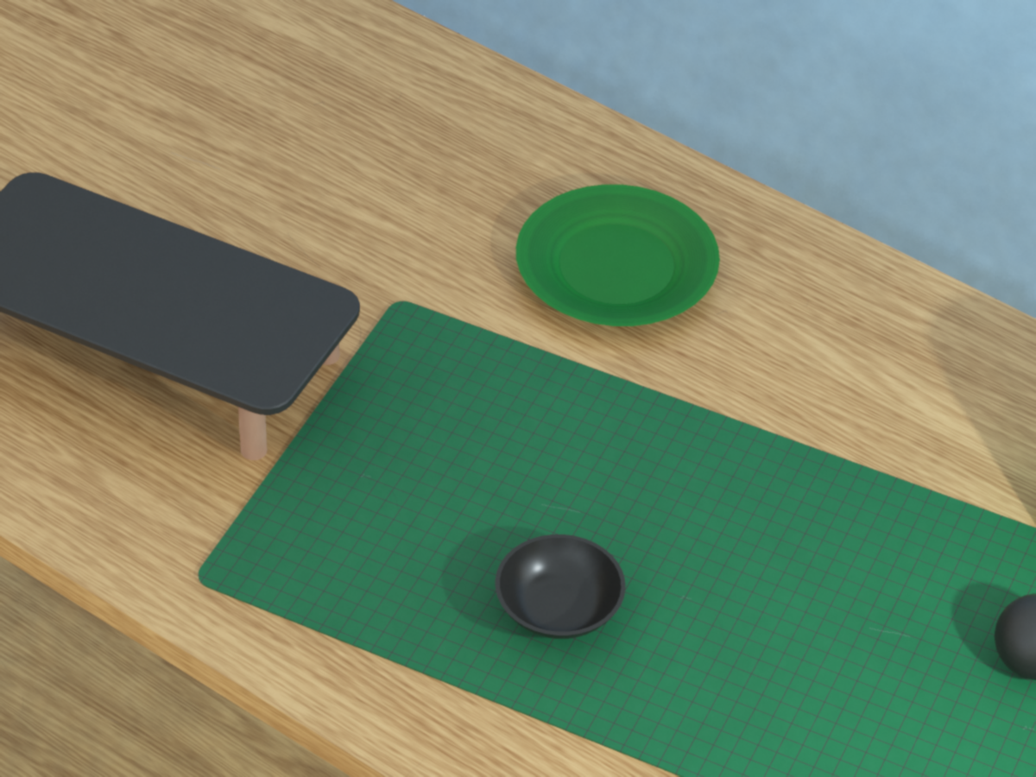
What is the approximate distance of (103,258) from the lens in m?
2.068

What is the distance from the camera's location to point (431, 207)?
86.84 inches

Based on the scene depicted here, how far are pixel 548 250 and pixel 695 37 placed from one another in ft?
1.680

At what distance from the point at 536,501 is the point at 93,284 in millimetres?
351

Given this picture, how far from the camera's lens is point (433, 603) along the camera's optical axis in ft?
6.359

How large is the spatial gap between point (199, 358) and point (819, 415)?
0.442 meters

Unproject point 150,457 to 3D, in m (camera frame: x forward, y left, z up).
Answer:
(2.023, 0.257, -0.049)

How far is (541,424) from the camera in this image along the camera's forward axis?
2.053m

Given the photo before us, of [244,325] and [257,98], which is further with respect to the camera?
[257,98]

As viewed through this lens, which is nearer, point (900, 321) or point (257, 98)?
point (900, 321)

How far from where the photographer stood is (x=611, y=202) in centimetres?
219.9

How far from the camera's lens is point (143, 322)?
2.025m

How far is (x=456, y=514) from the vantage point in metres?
1.993

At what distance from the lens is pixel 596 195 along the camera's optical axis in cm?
220.1

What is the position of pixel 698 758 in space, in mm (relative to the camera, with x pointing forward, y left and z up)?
(1857, -116, -237)

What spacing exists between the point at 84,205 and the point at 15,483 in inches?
8.91

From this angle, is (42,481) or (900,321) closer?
(42,481)

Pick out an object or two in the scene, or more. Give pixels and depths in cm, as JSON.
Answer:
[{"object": "plate", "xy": [617, 255], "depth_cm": 217.0}]
